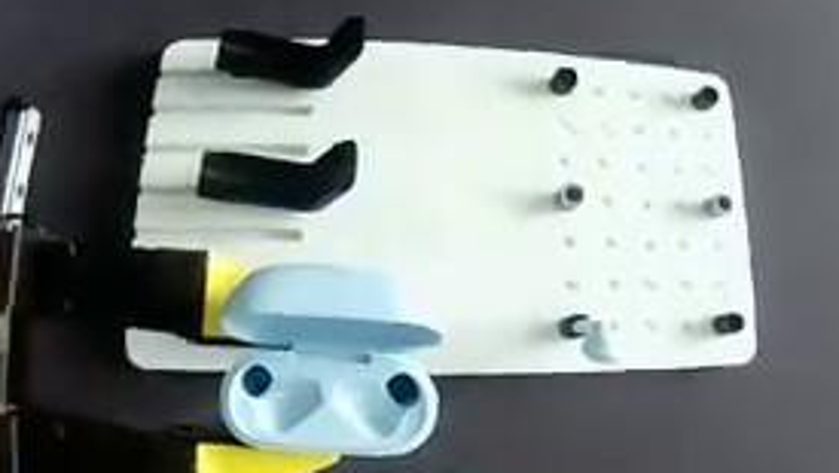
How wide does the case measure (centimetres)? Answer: 4
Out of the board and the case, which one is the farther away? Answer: board
